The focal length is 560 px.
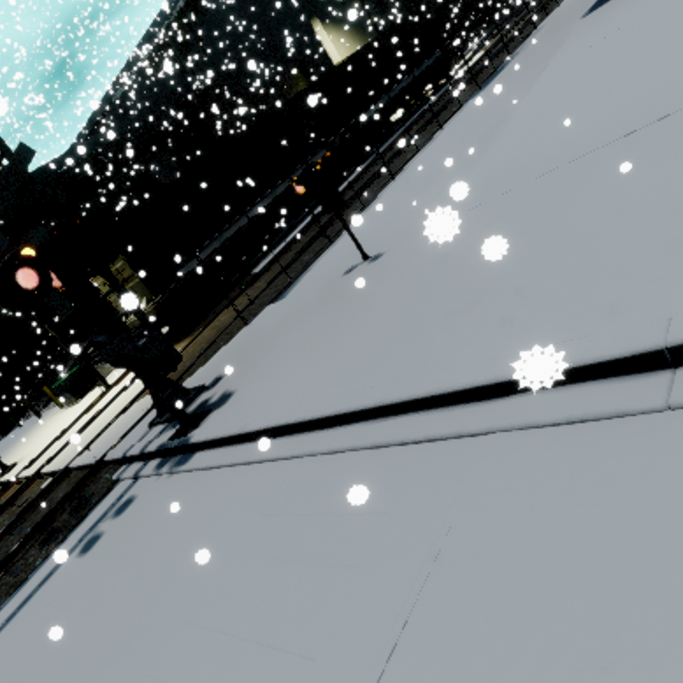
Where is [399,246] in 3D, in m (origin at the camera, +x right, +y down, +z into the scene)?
(0.99, -1.69, 11.11)

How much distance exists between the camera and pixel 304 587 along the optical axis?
14.8 ft

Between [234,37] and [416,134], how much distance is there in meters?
26.9

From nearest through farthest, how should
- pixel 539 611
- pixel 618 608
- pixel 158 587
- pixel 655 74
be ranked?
pixel 618 608, pixel 539 611, pixel 158 587, pixel 655 74

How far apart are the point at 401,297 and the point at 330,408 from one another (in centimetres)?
262

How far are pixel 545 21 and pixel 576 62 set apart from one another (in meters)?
18.0

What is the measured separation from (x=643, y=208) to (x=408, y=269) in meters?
3.63

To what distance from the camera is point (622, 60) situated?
1287 cm

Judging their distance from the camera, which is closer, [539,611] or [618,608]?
[618,608]

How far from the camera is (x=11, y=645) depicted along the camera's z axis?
6634 millimetres

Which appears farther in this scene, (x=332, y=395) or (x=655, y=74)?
(x=655, y=74)

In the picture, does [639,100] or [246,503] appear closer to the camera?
[246,503]

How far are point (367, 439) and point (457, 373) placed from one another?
1136mm

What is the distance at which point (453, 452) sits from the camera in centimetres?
506

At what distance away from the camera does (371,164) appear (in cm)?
2434

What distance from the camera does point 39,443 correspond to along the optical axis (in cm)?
1827

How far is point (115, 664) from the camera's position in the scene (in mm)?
4994

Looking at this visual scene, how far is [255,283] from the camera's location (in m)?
17.8

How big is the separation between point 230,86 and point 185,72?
4.36 meters

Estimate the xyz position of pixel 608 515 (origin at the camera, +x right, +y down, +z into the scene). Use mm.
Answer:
(1616, 1095, 3643)

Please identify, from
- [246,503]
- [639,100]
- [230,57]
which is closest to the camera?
[246,503]

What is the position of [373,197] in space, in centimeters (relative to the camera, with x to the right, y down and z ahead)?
(82, -431, 1845)

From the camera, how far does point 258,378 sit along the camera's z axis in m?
9.33
